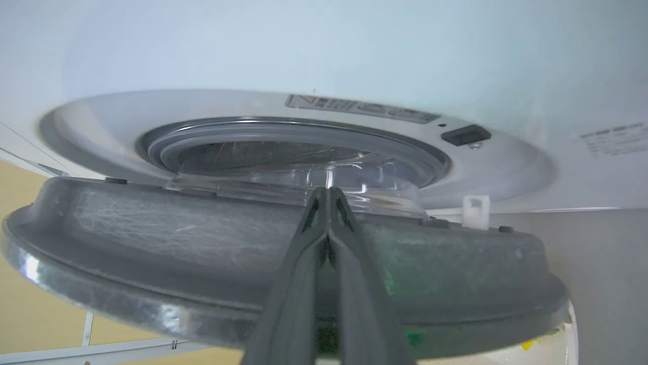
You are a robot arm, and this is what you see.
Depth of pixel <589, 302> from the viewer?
Maybe 408 millimeters.
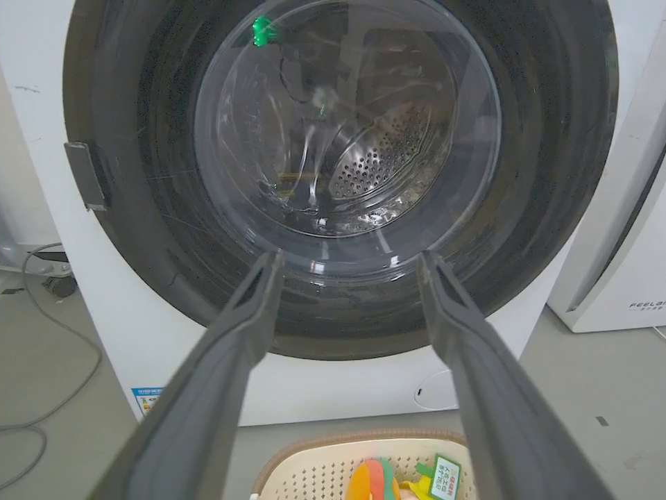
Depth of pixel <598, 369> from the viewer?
Maybe 709 millimeters.
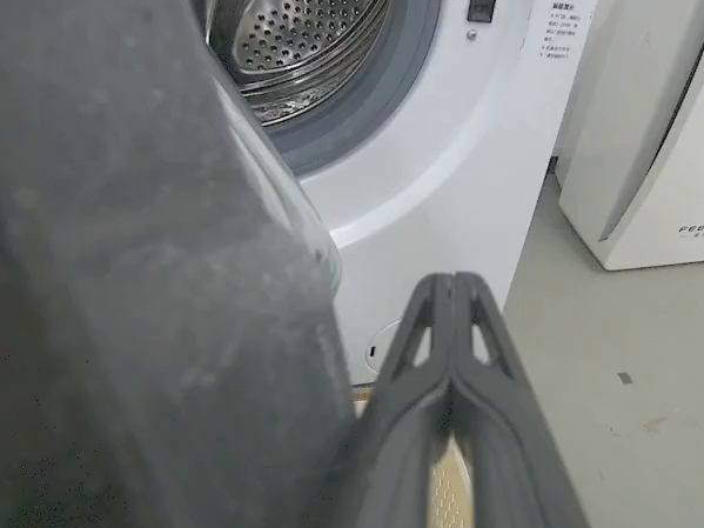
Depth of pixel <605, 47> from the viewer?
Maybe 940 millimeters.
